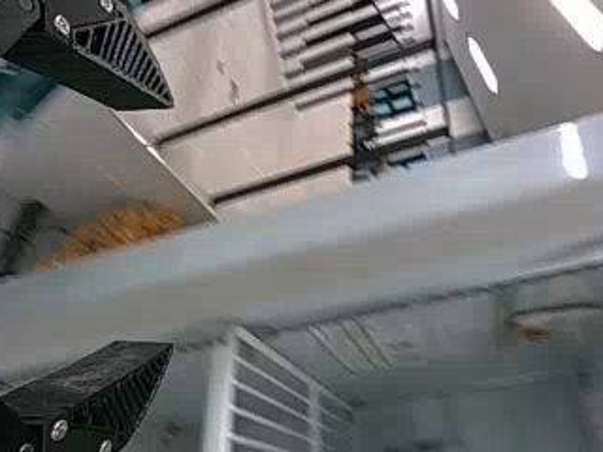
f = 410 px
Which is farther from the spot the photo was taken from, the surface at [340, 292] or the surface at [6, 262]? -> Given the surface at [340, 292] and the surface at [6, 262], the farther one from the lens is the surface at [6, 262].
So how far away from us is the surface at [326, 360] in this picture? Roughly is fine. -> The surface at [326, 360] lies at roughly 391 millimetres from the camera.
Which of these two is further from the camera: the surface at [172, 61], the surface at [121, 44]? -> For the surface at [172, 61] versus the surface at [121, 44], the deeper object is the surface at [172, 61].
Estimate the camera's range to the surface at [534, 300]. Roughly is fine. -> The surface at [534, 300] appears at a camera distance of 298 millimetres.
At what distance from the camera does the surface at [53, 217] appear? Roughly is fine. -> Along the camera's viewing axis, the surface at [53, 217] is 1361 millimetres out.
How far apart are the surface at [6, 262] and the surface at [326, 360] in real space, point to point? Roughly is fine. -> Between the surface at [6, 262] and the surface at [326, 360], the distance is 1192 millimetres.
